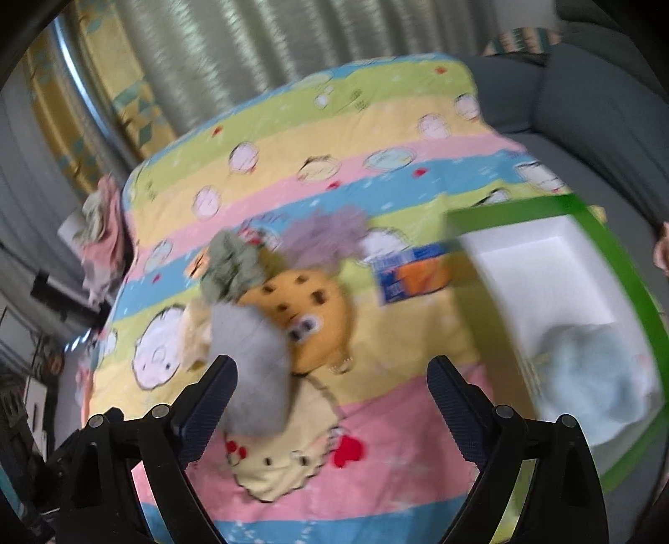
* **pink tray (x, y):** no pink tray in view
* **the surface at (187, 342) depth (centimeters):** 30.1
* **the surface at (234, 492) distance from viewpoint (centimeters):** 17.5
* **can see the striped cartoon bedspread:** yes
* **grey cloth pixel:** (255, 368)
